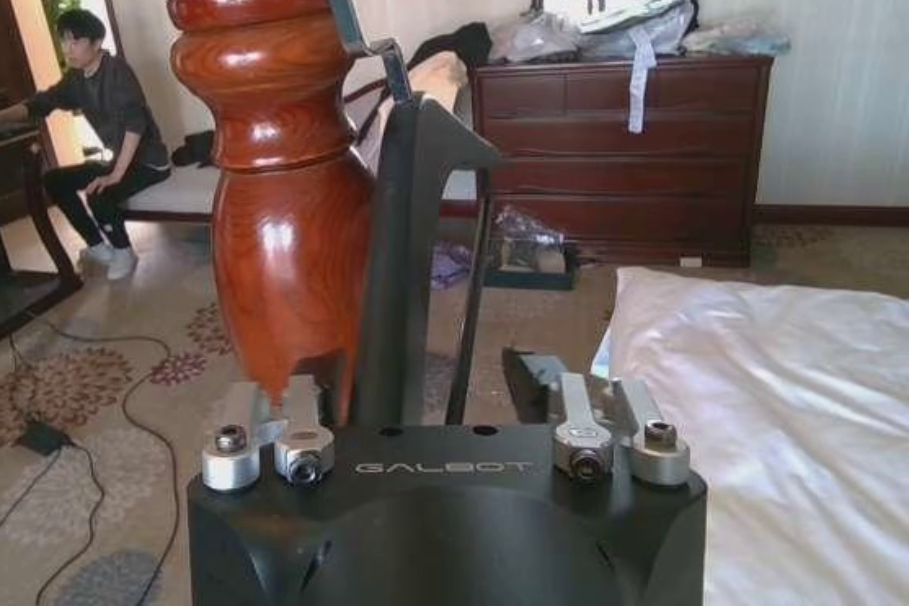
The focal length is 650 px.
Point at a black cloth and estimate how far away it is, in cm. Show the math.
Position in the image: (110, 98)
Opposite edges: (96, 133), (128, 64)
Apparent span = sqrt((128 - 96)^2 + (133 - 64)^2) = 76 px
Physical span: about 37.2 cm
Distance = focal length * physical span / apparent span = 650 * 37.2 / 76 = 318.2 cm
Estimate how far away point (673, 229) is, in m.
2.807
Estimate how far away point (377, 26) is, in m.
3.327
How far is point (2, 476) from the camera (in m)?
1.940
